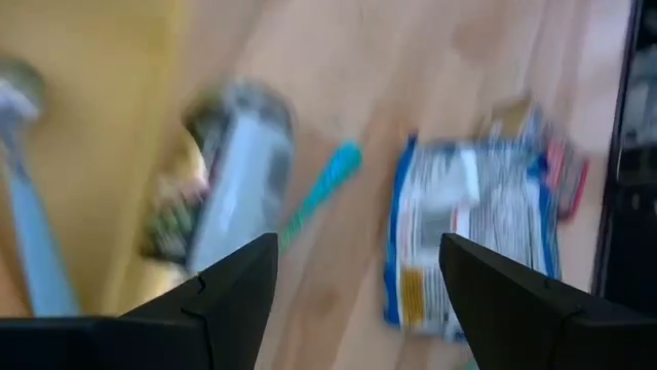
Operator: how far the point at [82, 29] from the point at [426, 164]
Answer in centimetres. A rough figure will do. Tell me briefly.
Robot: Close to 21 cm.
Operator: By what amount is the point at [426, 164] deeper than the point at [513, 338] in centimetres? A rough figure will do. Tell me briefly.
Robot: Looks like 15 cm.
Operator: Tell me the distance from the viewpoint to the point at [119, 99]. Answer in centimetres. A rough figure will do. Tell me briefly.
Robot: About 18 cm.
Operator: what depth is the point at [549, 25] at
Answer in centimetres. A rough figure will do. Tell me briefly.
Robot: 35 cm, roughly.
Operator: How far does the point at [513, 338] sit from the point at [119, 99] in centimetres? A rough figure will do. Tell me briefly.
Robot: About 20 cm.
